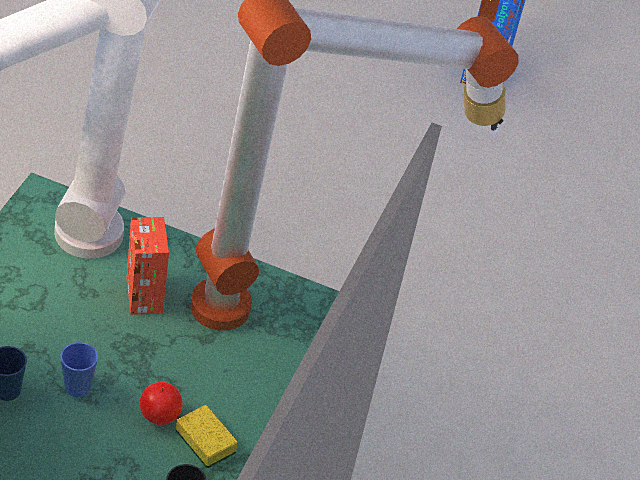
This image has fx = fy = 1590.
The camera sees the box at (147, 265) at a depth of three hundred three centimetres.
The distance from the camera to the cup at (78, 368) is two hundred ninety-eight centimetres.
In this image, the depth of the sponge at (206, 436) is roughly two hundred ninety centimetres.
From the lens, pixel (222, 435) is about two hundred ninety centimetres away.
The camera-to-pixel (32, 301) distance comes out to three hundred eleven centimetres.
